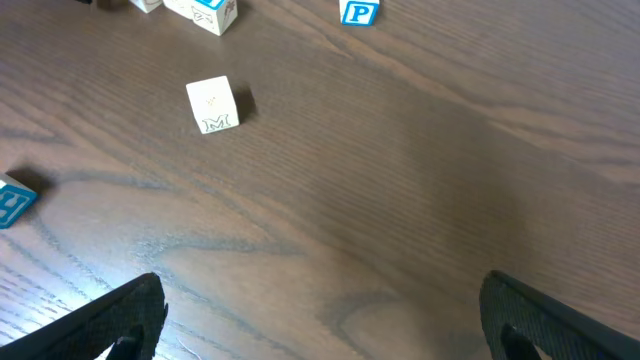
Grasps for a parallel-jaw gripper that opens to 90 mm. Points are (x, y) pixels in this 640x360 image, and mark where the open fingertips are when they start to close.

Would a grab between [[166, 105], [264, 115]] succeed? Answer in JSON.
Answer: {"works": true}

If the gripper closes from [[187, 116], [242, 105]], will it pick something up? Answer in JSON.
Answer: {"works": true}

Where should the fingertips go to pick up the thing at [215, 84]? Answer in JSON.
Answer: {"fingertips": [[182, 118], [248, 104]]}

